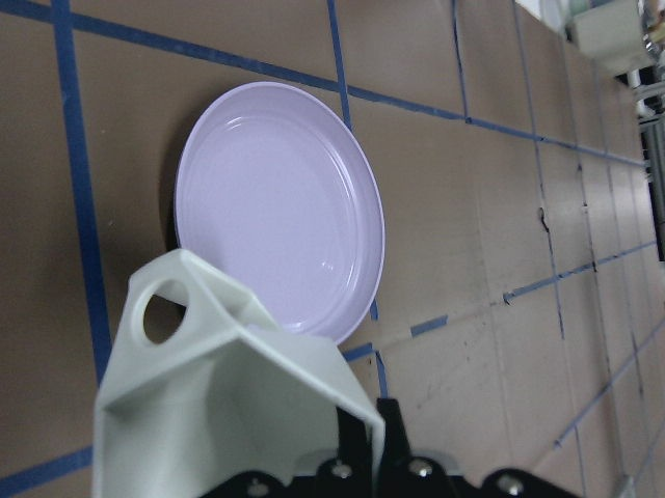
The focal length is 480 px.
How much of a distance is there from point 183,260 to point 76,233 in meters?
0.104

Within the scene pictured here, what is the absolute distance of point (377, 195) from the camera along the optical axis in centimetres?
42.0

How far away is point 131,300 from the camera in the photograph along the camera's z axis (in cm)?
18.1

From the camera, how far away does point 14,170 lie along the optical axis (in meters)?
0.242

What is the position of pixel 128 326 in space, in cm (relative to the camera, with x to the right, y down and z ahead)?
(-7.4, 2.8, 17.0)

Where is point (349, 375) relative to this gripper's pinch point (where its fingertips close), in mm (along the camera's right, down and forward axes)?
(-7, -12, 16)

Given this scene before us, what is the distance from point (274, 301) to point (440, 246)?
9.97 inches

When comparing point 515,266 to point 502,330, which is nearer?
point 502,330

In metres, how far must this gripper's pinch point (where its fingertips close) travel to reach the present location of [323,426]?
0.064

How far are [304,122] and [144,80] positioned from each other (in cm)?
12.7

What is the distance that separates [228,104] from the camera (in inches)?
12.39

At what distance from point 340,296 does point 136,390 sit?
25.4 centimetres

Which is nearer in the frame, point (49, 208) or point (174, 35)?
point (49, 208)

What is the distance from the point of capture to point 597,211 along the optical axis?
3.439ft

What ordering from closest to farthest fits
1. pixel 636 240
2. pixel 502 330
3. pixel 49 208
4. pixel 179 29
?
pixel 49 208 → pixel 179 29 → pixel 502 330 → pixel 636 240

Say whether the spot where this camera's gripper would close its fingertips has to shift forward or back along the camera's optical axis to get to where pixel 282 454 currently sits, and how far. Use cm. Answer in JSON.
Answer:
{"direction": "forward", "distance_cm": 5.5}

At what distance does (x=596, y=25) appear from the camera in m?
1.158

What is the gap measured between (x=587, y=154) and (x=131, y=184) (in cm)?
100.5

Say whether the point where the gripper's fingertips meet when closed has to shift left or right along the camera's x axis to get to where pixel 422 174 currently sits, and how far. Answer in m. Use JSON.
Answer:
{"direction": "right", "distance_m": 0.082}

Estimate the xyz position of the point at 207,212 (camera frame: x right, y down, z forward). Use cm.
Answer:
(-8.4, -2.3, 31.2)

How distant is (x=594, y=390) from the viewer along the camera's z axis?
0.909 metres

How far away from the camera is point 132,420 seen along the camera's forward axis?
0.160 metres

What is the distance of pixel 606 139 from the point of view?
1.167 metres

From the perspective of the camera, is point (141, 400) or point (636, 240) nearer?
point (141, 400)

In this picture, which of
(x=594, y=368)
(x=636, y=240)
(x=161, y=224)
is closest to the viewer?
(x=161, y=224)

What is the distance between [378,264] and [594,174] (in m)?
0.851

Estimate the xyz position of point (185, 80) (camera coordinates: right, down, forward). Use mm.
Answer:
(-101, -112, 319)
